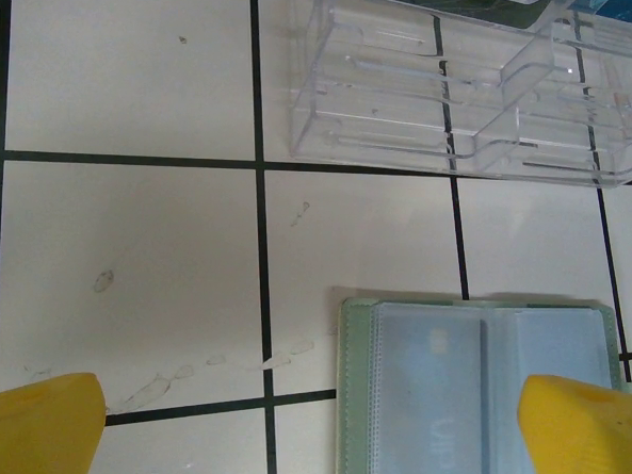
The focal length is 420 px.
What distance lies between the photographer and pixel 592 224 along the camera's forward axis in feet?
0.79

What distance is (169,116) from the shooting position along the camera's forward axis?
6.92 inches

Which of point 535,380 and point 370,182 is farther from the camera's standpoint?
point 370,182

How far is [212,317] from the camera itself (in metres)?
0.17

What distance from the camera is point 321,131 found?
197 mm

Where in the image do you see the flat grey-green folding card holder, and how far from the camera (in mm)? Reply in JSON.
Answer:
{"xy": [476, 399], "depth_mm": 190}

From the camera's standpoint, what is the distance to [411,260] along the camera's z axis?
20.1cm

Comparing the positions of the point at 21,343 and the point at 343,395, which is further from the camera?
the point at 343,395

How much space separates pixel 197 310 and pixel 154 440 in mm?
50

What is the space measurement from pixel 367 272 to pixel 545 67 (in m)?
0.12

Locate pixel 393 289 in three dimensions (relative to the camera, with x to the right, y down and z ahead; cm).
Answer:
(3.6, 2.4, 19.6)

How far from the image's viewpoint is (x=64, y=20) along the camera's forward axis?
16.8 centimetres

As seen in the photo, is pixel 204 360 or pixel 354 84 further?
pixel 354 84

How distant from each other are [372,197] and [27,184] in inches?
5.62

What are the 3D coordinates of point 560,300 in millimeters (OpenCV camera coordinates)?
(129, 34, 225)

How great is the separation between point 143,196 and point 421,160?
0.431ft

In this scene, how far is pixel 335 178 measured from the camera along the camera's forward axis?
19.5 centimetres

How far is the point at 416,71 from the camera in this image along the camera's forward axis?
21.6 cm
